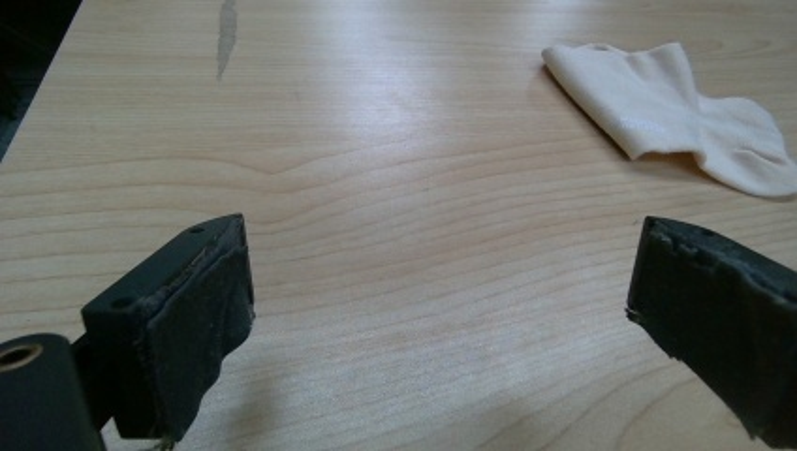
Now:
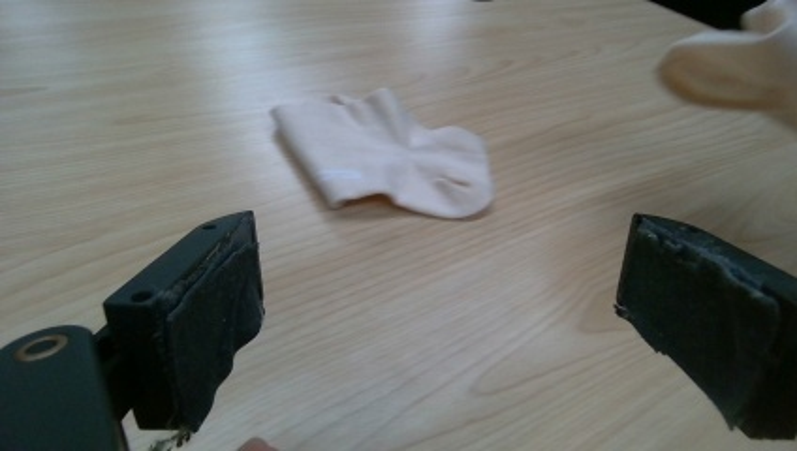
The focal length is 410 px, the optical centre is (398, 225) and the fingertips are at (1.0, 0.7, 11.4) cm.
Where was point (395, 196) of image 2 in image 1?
[704, 158]
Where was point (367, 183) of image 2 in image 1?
[676, 138]
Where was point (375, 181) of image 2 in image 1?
[684, 138]
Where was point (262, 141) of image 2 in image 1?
[531, 80]
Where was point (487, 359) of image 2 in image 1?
out of view
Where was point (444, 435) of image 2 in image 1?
out of view
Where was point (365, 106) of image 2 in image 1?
[650, 60]
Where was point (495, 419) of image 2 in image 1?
out of view
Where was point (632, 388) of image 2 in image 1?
out of view
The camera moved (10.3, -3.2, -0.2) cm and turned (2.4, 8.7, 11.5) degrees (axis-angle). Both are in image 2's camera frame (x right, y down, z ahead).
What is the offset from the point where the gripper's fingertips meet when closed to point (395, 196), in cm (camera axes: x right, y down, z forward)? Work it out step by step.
In image 1: (704, 158)
Lens distortion: small
With the camera's turn undone = (704, 158) rotated by (-2.4, -8.7, -11.5) degrees = (599, 133)
Disparity in x = 599 - 395 = 204 px
Pixels from centre = 599 - 398 = 201 px
Depth = (focal length * move right - pixels from centre * move ahead) / disparity = (410 * 10.3 - 201 * (-0.2)) / 204 = (4223 - (-40.2)) / 204 = 4263.2 / 204 = 20.9 cm
Right of the camera = (x - centre x) * depth / focal length = (395 - 398) * 20.9 / 410 = -0.2 cm
Down from the camera = (y - centre y) * depth / focal length = (196 - 225) * 20.9 / 410 = -1.5 cm
From the fingertips = (right, down, depth) - fingertips = (-0.2, -1.5, 20.9) - (1.0, 0.7, 11.4) = (-1.2, -2.2, 9.5) cm
Would closing now pinch that exact spot? no
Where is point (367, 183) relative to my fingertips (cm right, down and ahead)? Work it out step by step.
In image 1: (676, 138)
Lens distortion: small
With the camera's turn undone = (676, 138) rotated by (-2.4, -8.7, -11.5) degrees = (573, 119)
Disparity in x = 573 - 367 = 206 px
Pixels from centre = 573 - 398 = 175 px
Depth = (focal length * move right - pixels from centre * move ahead) / disparity = (410 * 10.3 - 175 * (-0.2)) / 206 = (4223 - (-35)) / 206 = 4258 / 206 = 20.7 cm
Right of the camera = (x - centre x) * depth / focal length = (367 - 398) * 20.7 / 410 = -1.6 cm
Down from the camera = (y - centre y) * depth / focal length = (183 - 225) * 20.7 / 410 = -2.1 cm
From the fingertips = (right, down, depth) - fingertips = (-1.6, -2.1, 20.7) - (1.0, 0.7, 11.4) = (-2.6, -2.8, 9.3) cm
Would closing now pinch that exact spot? no
